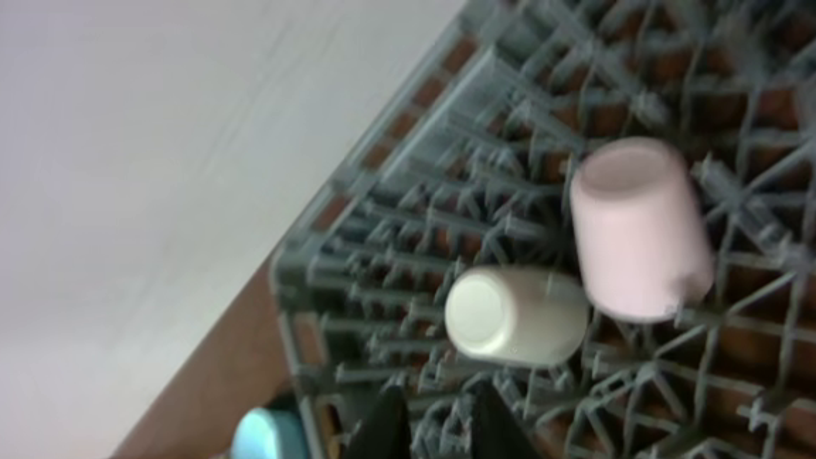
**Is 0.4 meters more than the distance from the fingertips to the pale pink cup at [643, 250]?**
yes

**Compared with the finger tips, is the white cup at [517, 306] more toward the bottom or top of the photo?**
top

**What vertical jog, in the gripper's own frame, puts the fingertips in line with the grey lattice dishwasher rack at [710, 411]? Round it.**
0.14 meters down

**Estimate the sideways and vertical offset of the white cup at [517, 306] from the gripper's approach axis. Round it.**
0.05 meters right and 0.08 meters down

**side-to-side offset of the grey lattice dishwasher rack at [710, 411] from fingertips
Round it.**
0.18 meters right

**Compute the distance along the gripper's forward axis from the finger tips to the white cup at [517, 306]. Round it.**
approximately 0.17 meters

